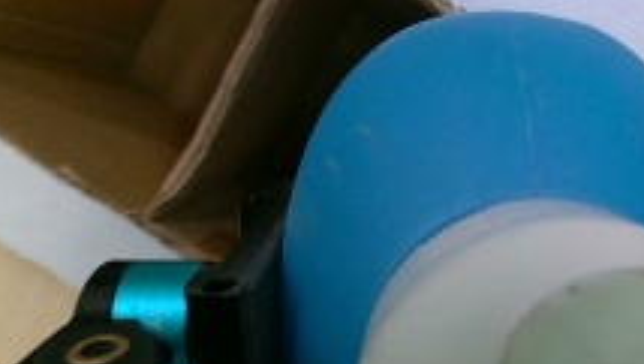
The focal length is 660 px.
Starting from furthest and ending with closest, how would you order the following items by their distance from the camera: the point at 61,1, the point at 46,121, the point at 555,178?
the point at 61,1 > the point at 46,121 > the point at 555,178

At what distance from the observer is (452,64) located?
86 mm

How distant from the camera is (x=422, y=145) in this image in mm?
81

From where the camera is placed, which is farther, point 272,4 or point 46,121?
point 46,121

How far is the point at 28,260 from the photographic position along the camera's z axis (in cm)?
41.7

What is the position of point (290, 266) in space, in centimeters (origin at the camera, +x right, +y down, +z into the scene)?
(-0.4, 1.2, 9.1)

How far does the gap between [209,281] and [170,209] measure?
11.7 centimetres

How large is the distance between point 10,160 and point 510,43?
1.192 feet

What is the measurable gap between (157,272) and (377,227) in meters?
0.032

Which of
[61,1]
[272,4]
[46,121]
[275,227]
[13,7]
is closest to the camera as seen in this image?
[275,227]

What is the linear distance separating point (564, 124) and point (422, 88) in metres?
0.019

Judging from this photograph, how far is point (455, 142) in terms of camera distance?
7.9cm

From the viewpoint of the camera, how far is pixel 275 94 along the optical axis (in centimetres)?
24.5

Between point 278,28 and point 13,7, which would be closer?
point 278,28

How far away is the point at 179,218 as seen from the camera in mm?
205

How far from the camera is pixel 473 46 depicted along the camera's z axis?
88 mm

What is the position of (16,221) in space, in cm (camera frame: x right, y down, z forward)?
(-16.8, 2.3, 39.8)

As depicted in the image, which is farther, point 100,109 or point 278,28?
point 100,109

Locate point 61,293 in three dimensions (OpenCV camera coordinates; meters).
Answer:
(-0.152, 0.067, 0.415)

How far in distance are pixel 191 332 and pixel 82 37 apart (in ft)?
0.851

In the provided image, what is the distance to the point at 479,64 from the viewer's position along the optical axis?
85mm

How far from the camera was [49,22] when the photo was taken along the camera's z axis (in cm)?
28.7
